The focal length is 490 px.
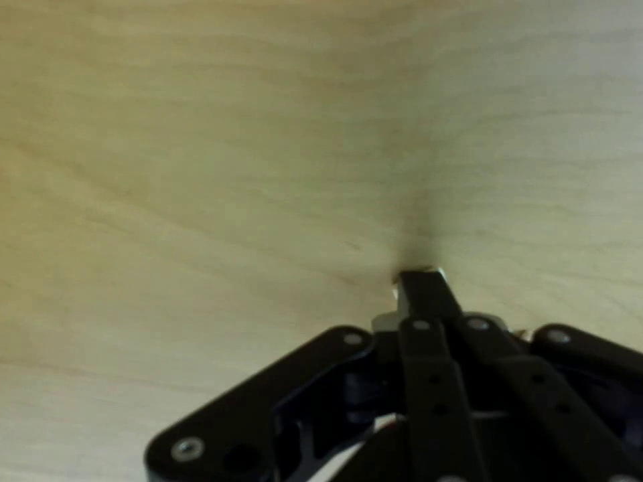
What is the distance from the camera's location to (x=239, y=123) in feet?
0.48

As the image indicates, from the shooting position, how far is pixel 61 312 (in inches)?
6.72

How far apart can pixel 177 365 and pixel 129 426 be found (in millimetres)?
36

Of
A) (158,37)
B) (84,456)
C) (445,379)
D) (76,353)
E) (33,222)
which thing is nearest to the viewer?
(445,379)

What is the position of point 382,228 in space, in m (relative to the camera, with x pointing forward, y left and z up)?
(0.164, -0.021, 0.004)

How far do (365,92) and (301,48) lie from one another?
0.02m

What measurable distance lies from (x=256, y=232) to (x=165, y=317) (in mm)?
46

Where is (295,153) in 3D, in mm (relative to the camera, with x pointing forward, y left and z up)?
(152, 8, 27)

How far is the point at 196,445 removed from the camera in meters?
0.09

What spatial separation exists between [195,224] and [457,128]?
3.47 inches

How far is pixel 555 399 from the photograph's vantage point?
0.09 meters

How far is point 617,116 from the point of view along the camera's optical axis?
15.1 cm

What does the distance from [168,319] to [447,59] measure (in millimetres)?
125

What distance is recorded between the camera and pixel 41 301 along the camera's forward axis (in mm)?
169

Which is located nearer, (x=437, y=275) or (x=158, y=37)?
(x=158, y=37)

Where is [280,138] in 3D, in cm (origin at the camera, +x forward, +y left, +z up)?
(15.0, 1.2, 3.1)

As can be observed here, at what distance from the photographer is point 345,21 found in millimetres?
137

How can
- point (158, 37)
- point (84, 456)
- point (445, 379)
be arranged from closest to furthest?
point (445, 379), point (158, 37), point (84, 456)

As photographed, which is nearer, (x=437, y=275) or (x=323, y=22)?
(x=323, y=22)

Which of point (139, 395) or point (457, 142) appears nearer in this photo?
point (457, 142)

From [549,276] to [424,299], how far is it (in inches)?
2.38

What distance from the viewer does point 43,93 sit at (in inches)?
5.57

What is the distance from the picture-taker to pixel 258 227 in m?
0.16
